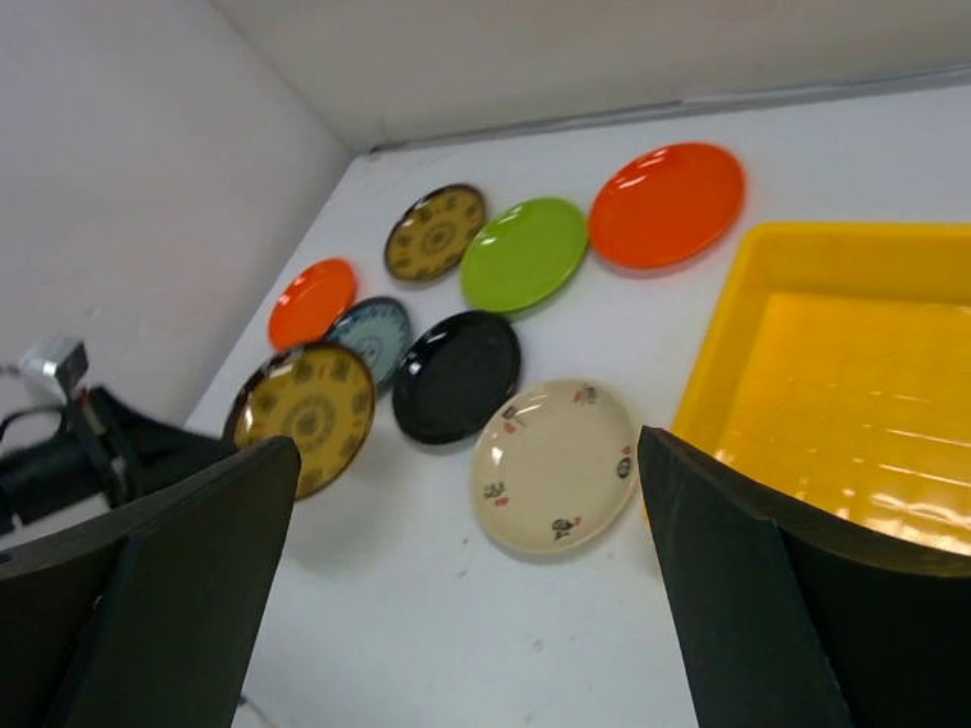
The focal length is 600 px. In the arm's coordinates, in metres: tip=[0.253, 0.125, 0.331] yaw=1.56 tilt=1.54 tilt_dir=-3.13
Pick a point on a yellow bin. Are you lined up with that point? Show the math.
Yellow bin: at (850, 395)
Going straight down, the gripper lands at: (731, 671)
Error right in the image ≈ 0.120 m
Error up in the image ≈ 0.157 m
Image right, in the arm's axes = (cos(yaw), sin(yaw)) = (cos(1.56), sin(1.56)) = (0.011, 1.000)
Image up, in the arm's axes = (-sin(yaw), cos(yaw)) = (-1.000, 0.011)
Move = error right * image right + error up * image up = 0.120 * (0.011, 1.000) + 0.157 * (-1.000, 0.011) = (-0.156, 0.122) m
Target = tip + move = (0.253, 0.125) + (-0.156, 0.122) = (0.097, 0.247) m
Length of the move = sqrt((-0.156)^2 + 0.122^2) = 0.198 m
Lined up (within 0.02 m)? 0.198 >= 0.02, so no
